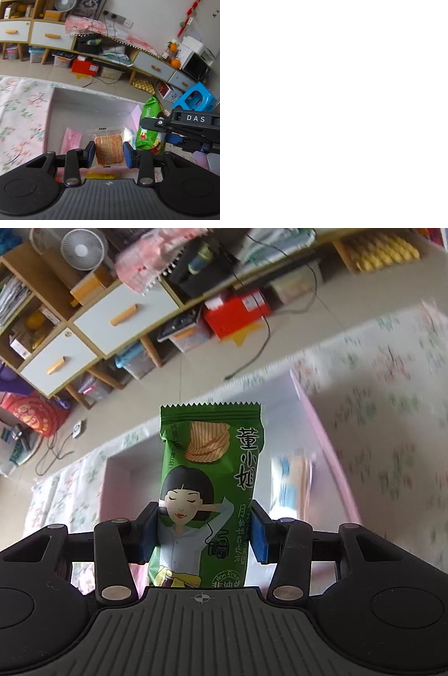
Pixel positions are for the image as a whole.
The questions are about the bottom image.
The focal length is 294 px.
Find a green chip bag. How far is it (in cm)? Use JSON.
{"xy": [208, 492], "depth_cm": 10.9}
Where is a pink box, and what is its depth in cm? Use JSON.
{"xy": [324, 442], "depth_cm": 23.3}
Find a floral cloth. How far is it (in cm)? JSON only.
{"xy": [430, 421], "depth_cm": 20.9}
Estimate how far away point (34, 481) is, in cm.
130.5
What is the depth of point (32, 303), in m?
0.938
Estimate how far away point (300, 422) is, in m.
0.288
